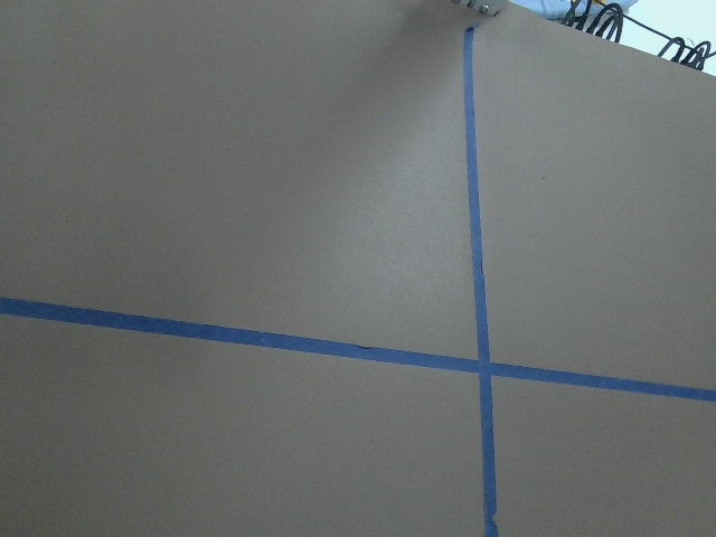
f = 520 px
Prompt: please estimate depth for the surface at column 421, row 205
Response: 0.429 m

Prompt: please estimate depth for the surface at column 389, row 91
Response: 0.465 m

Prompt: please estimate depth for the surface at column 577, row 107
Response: 0.534 m

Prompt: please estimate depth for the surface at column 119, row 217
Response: 0.351 m

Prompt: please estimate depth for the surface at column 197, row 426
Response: 0.318 m

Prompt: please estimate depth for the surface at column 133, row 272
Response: 0.340 m

